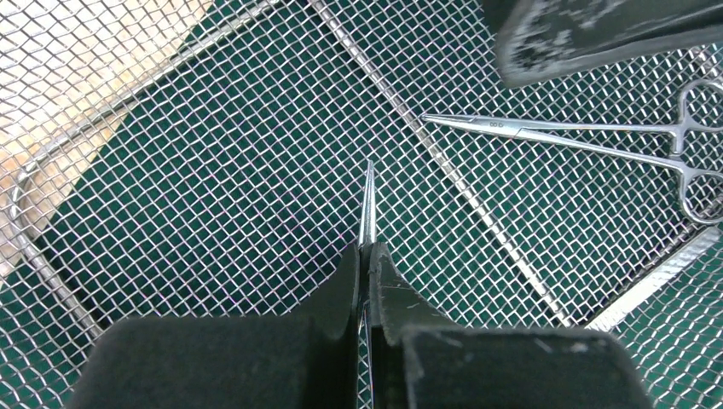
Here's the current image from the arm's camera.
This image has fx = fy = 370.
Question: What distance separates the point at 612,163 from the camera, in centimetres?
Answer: 17.9

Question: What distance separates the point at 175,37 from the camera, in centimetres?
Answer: 15.6

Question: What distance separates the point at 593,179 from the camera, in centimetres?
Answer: 17.7

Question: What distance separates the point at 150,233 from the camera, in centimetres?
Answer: 15.0

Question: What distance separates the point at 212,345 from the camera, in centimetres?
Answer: 3.5

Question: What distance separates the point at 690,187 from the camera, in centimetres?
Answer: 18.2

